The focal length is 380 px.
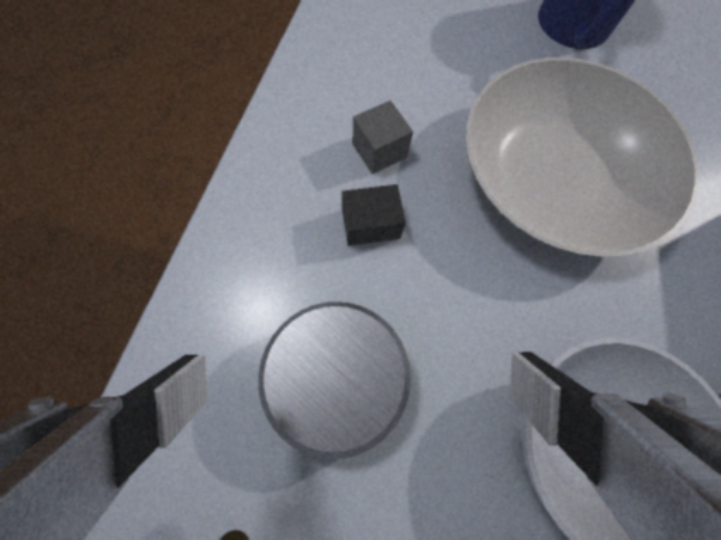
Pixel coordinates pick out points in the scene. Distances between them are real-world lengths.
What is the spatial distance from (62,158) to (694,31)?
5.051 ft

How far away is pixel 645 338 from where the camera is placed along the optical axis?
260 millimetres

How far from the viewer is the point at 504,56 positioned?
335mm

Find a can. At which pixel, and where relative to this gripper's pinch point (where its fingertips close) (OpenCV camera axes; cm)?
(334, 380), offset (-1.3, 2.2, 7.2)

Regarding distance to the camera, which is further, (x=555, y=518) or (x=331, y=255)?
(x=331, y=255)

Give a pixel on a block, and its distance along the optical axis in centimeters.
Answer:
(372,214), 25.2 centimeters

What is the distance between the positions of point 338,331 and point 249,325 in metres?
0.07

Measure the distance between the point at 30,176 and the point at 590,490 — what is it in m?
1.58

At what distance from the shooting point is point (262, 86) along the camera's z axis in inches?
12.41

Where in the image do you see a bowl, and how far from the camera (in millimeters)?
(582, 156), 300 millimeters

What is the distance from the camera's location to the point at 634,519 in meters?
0.08

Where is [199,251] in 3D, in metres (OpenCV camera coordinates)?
(-0.112, -0.013, 0.268)

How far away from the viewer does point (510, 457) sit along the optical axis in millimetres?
233

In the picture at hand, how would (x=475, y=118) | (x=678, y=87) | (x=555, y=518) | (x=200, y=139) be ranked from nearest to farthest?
(x=555, y=518) → (x=475, y=118) → (x=678, y=87) → (x=200, y=139)

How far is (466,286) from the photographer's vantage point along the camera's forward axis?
0.27 metres

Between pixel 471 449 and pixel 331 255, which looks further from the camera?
pixel 331 255

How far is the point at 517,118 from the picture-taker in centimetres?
30.3

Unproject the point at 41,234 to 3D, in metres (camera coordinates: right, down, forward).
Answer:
(-0.949, -0.107, 1.146)

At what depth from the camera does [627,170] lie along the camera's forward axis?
293 mm

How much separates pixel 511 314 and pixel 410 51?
0.782ft

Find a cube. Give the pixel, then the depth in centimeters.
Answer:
[380,137], 26.6 centimeters
